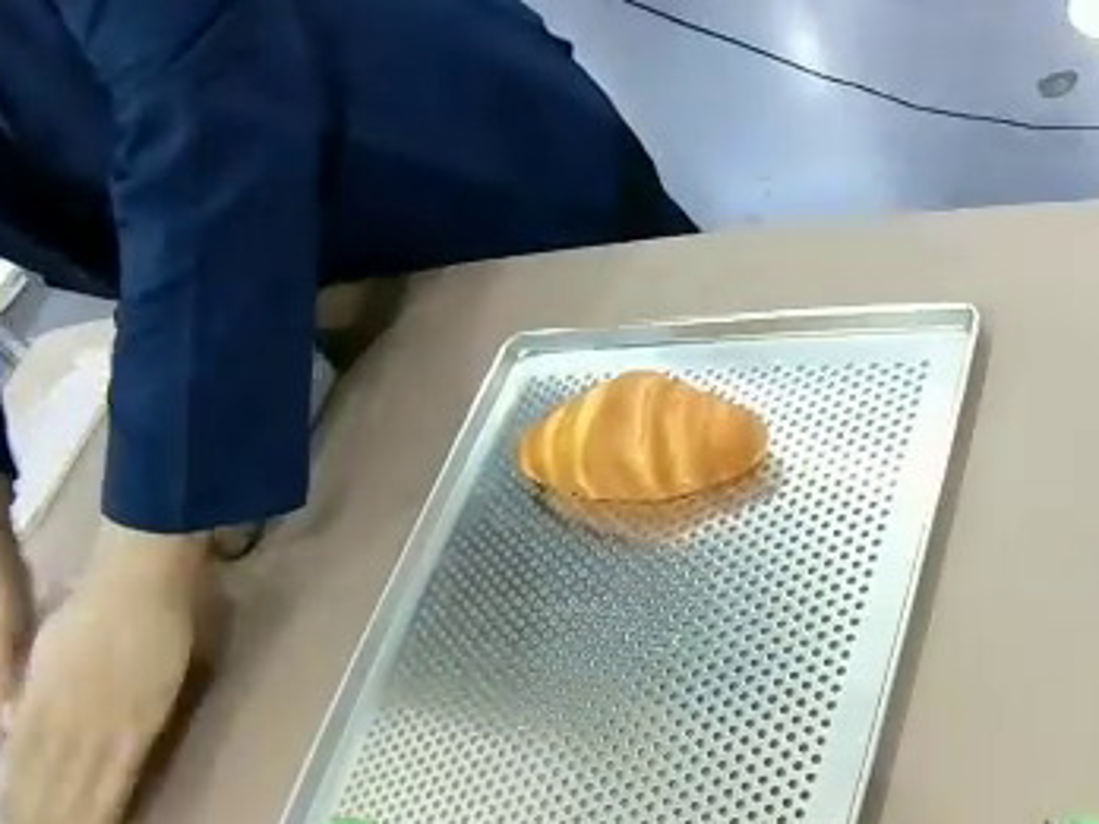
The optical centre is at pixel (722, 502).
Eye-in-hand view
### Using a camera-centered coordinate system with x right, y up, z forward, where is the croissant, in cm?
(-4.4, 3.2, 55.9)

